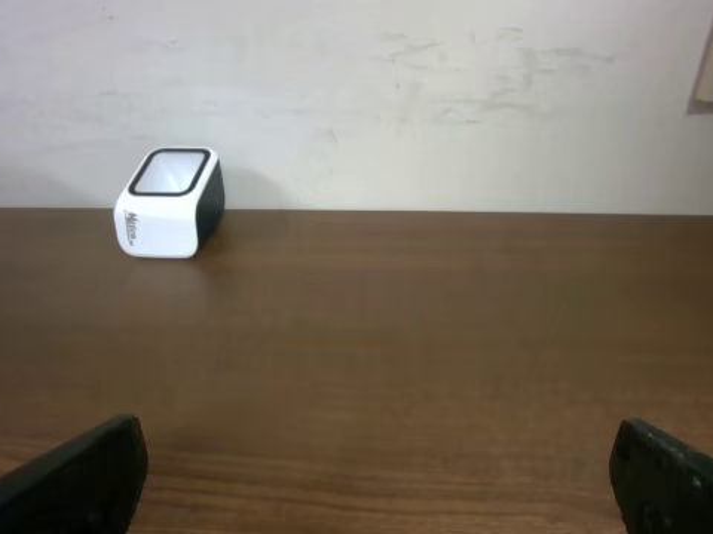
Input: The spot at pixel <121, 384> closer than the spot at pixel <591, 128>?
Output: Yes.
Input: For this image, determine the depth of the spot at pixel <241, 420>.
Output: About 324 millimeters.
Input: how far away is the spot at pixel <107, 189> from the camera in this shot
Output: About 657 millimeters.
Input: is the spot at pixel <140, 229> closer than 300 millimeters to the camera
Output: No.
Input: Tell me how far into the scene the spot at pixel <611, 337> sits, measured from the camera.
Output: About 387 millimeters.
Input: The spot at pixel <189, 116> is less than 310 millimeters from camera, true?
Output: No.
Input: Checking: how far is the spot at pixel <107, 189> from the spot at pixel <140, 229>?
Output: About 188 millimeters.
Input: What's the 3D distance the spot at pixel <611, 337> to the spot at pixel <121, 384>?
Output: About 384 millimeters.
